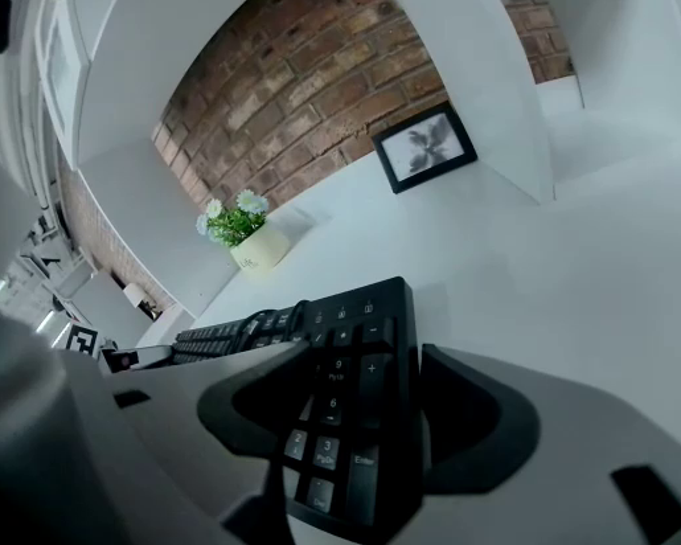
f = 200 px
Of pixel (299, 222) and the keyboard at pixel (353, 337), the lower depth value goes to the keyboard at pixel (353, 337).
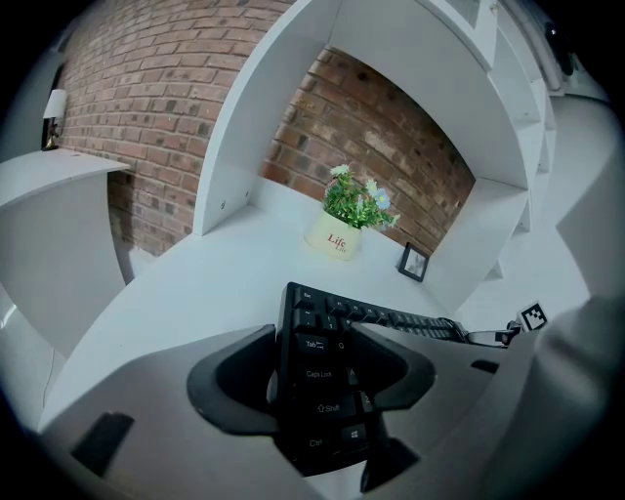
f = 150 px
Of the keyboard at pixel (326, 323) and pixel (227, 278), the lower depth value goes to the keyboard at pixel (326, 323).
